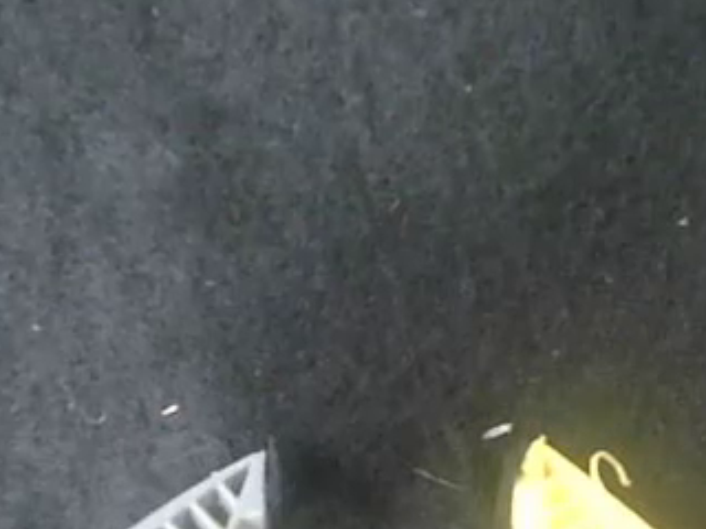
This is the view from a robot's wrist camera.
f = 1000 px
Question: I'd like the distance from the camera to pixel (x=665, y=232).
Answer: 12 cm

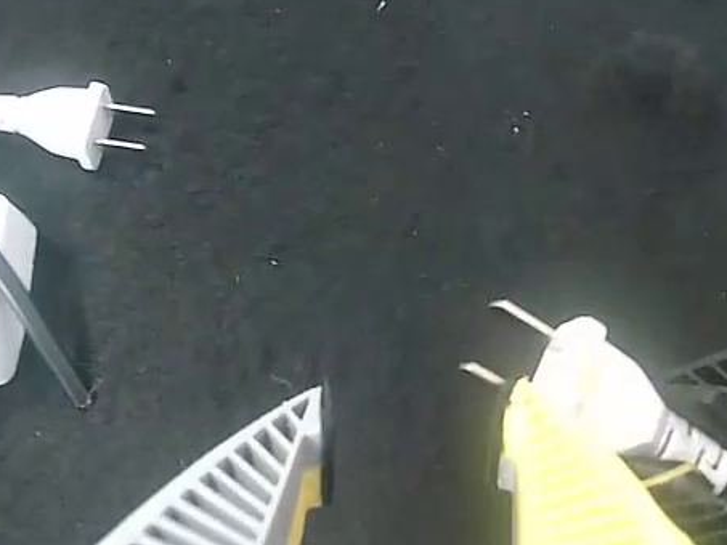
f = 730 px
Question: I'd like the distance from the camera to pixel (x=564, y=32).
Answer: 24 cm

